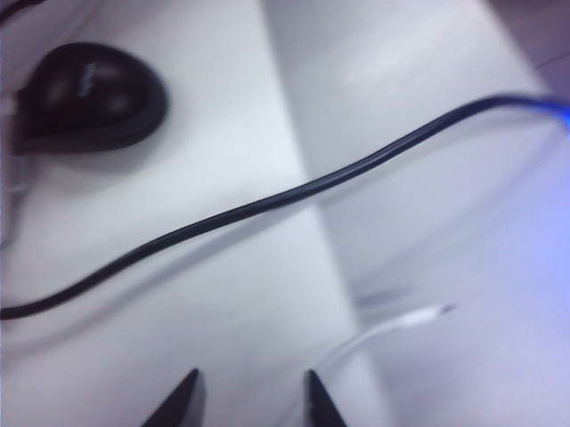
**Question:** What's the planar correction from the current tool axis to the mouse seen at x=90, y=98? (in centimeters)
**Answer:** left: 10; up: 3

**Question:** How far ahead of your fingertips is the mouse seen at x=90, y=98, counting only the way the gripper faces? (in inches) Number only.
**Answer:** 6

